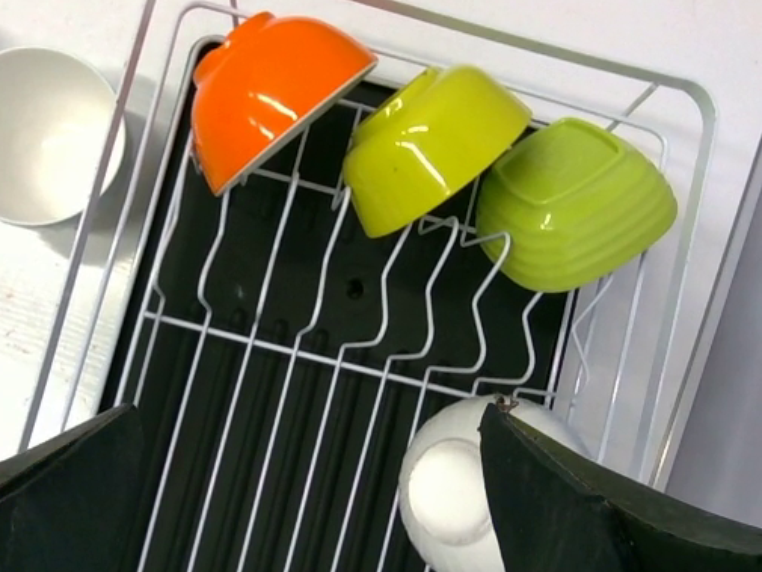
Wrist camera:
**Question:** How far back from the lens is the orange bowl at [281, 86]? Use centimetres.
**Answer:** About 28.4 centimetres.

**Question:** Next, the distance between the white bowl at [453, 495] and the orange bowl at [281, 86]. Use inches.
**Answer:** Around 8.7 inches, point to point.

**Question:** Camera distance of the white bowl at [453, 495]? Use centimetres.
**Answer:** 30.6 centimetres.

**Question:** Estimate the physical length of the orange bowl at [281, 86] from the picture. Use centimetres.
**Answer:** About 9.4 centimetres.

